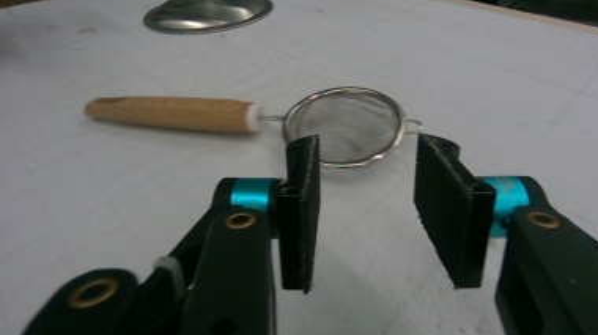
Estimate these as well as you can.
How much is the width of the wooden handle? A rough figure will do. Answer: ~0.02 meters
